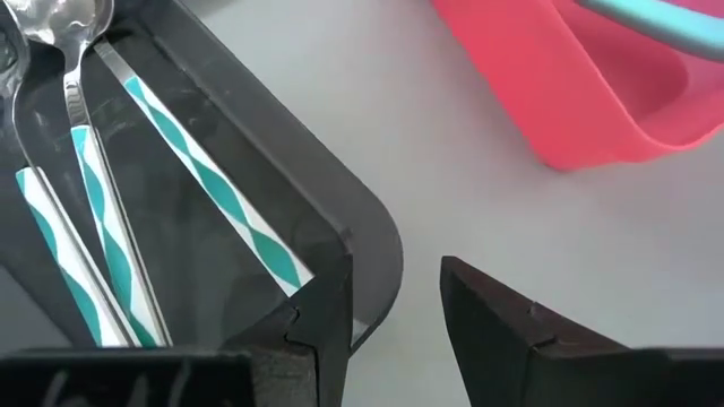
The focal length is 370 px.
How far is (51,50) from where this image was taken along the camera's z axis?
122 mm

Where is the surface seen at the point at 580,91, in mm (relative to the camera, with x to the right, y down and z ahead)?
(84, -45, 141)

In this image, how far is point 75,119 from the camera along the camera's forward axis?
127 mm

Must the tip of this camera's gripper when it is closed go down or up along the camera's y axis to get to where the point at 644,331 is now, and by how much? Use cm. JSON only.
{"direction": "down", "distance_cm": 4.5}

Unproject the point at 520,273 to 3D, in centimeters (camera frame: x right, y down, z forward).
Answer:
(7.8, 3.3, 18.4)

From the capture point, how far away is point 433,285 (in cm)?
18.0

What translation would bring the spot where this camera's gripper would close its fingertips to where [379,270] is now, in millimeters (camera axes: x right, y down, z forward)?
(-3, 12, 68)

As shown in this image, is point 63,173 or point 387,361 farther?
point 387,361

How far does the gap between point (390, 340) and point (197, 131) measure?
139 millimetres

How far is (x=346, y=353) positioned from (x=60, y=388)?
6.0 cm

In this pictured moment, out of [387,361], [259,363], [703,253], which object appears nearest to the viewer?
[259,363]

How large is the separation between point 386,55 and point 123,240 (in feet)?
0.492

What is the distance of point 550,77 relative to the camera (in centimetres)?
15.2

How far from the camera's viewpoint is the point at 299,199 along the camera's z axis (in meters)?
0.180

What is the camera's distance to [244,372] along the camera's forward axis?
0.035 meters

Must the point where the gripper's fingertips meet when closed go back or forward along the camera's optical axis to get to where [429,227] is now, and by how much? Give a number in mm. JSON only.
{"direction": "forward", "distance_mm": 74}

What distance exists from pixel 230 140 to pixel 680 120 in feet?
0.712

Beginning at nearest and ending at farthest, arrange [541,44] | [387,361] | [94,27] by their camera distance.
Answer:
[94,27], [541,44], [387,361]

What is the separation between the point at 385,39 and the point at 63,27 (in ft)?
0.453

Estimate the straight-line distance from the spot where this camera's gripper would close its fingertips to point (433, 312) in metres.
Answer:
0.079

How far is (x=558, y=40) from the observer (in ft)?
0.448

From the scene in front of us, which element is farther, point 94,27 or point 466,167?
point 466,167

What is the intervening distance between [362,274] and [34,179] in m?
0.130

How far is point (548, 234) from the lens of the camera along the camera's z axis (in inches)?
7.40

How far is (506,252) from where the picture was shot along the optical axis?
0.185 meters

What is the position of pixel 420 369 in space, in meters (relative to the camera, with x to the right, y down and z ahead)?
(0.026, 0.077, 0.173)

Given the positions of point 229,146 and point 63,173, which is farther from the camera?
point 229,146
